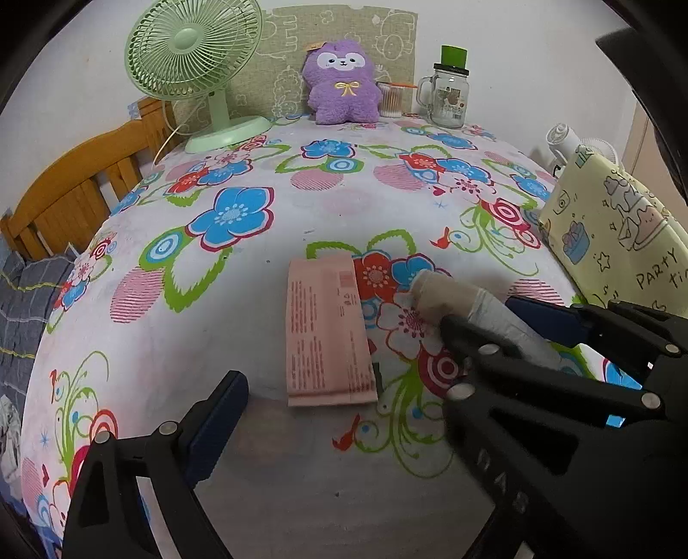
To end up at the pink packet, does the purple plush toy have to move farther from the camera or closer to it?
Closer

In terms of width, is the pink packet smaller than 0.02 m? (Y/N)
N

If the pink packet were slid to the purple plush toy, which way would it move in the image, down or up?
Up

